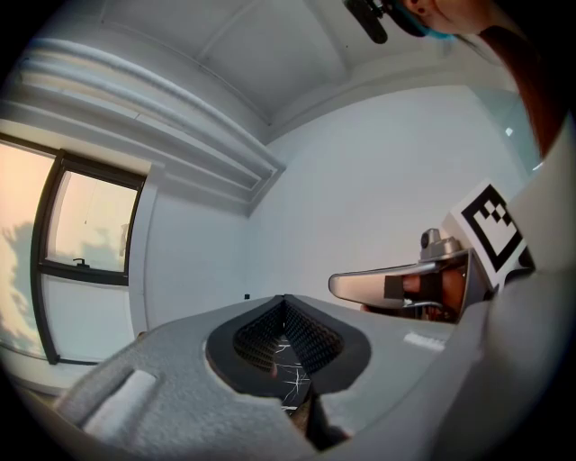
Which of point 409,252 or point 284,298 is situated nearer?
point 284,298

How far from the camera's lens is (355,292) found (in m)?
0.115

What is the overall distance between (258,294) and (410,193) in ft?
4.884

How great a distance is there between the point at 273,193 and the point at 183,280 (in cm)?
115.6

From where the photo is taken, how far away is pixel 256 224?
56.82 inches

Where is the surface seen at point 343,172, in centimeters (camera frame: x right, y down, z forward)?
(43.7, -44.6, 96.8)

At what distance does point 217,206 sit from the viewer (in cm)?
125.0

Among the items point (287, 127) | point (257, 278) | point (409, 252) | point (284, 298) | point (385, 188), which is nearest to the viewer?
point (284, 298)

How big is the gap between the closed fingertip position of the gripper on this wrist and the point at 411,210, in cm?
95.0

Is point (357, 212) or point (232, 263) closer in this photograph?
point (357, 212)

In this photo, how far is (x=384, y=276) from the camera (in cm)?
9.8

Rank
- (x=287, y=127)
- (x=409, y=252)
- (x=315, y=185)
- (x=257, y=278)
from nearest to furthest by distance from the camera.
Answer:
(x=409, y=252) → (x=315, y=185) → (x=257, y=278) → (x=287, y=127)

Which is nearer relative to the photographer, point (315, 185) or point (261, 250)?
point (315, 185)

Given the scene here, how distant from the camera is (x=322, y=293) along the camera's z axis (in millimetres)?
901

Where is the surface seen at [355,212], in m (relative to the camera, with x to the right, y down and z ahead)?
(0.467, -0.121, 0.875)

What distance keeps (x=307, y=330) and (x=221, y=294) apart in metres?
1.365

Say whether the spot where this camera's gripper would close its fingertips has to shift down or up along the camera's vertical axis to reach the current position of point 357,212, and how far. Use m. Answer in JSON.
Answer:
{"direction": "up", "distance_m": 0.173}

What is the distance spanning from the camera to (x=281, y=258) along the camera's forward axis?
1168 millimetres

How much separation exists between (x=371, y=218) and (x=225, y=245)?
4.171ft

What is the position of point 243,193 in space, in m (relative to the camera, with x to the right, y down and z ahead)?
(-0.516, -0.431, 1.533)

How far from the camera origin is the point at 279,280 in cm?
113.5

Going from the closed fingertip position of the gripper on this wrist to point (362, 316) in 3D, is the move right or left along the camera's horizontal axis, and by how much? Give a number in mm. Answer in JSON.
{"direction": "right", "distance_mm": 38}

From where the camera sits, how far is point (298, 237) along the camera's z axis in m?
1.107

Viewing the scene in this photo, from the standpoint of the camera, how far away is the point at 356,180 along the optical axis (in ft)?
2.943

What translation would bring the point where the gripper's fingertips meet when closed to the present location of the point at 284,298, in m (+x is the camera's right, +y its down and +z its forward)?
(-0.010, 0.001, -0.010)

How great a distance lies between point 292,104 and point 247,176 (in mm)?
1350

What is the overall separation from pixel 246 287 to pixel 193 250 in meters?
0.671
